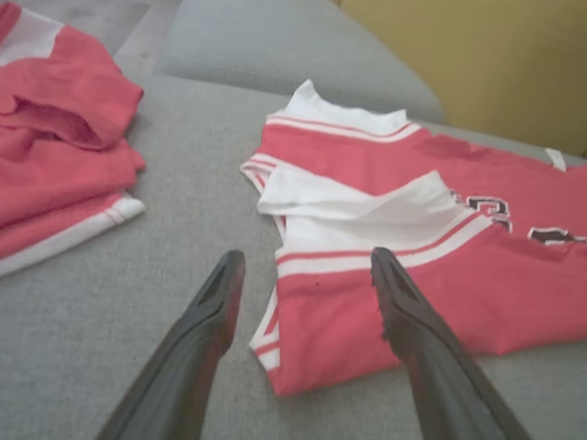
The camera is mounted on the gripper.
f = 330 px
1. Check: the yellow backrest at (512, 51) nearer than 10 in to camera?
Nope
2. Identify whichever of pixel (20, 46) and pixel (152, 350) lies farther from the camera. Tell me briefly.
Pixel (20, 46) is farther.
3. Roughly how far is pixel (83, 14) from pixel (80, 78) in the actual scene? A rough figure will do. Tell me briefly.
Estimated: 70 in.
4. Less than 100 in from the camera: is that where pixel (83, 14) is?
Yep
5. how about pixel (261, 419), is it farther than 8 in from the camera
Nope
6. Say the depth of pixel (231, 211). A rough figure will do. Tell me briefly.
Around 8 in.
7. What distance is pixel (568, 262) from the camera at? A rough figure will do. Tell me briefly.
It's roughly 9 in from the lens.
